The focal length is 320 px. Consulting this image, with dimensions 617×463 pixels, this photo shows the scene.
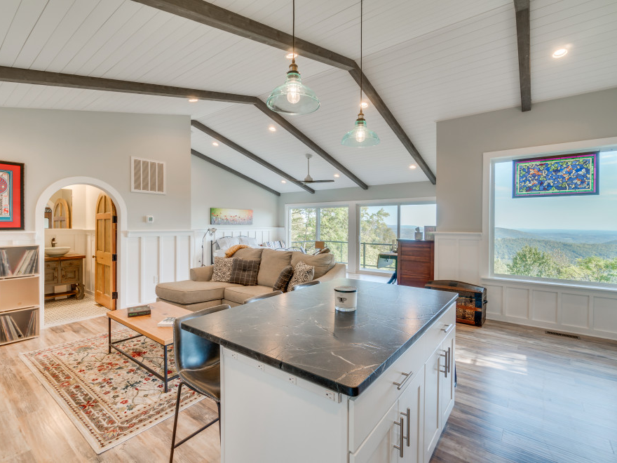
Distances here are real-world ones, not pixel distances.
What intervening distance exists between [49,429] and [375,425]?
2318 millimetres

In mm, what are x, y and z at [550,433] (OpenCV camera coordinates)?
(1599, 1341, 2119)

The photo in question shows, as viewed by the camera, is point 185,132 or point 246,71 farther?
point 185,132

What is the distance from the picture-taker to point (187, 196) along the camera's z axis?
18.7 ft

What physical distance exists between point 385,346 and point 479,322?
3685 millimetres

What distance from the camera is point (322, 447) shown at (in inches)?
40.6

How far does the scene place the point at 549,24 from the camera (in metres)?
3.04

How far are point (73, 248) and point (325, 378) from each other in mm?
7126

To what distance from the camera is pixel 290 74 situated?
2065 mm

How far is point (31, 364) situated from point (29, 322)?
104 cm

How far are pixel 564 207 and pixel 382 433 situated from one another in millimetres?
4426

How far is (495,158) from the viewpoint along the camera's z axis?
4.46 metres

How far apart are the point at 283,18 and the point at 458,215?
11.6ft

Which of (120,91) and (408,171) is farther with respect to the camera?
(408,171)

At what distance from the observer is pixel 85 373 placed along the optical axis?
113 inches

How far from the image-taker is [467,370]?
2.98 meters

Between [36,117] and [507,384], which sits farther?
[36,117]

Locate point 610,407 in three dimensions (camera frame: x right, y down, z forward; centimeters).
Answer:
(227, 132, 241)

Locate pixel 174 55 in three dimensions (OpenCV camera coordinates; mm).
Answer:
(-1368, -1796, 3223)

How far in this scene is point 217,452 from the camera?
6.32 ft

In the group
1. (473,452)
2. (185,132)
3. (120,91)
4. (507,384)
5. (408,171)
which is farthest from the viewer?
(408,171)

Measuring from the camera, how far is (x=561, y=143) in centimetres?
399

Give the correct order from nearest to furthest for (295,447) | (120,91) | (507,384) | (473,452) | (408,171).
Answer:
(295,447)
(473,452)
(507,384)
(120,91)
(408,171)
